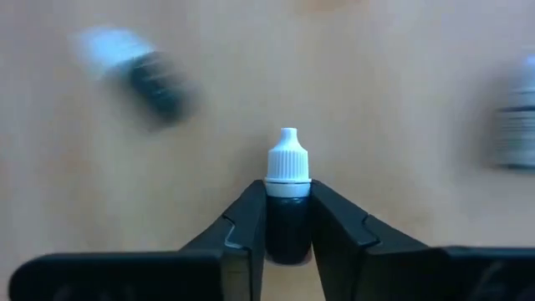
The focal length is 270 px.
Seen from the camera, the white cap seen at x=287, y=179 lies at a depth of 4 inches.
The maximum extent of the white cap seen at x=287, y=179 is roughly 1 inch.
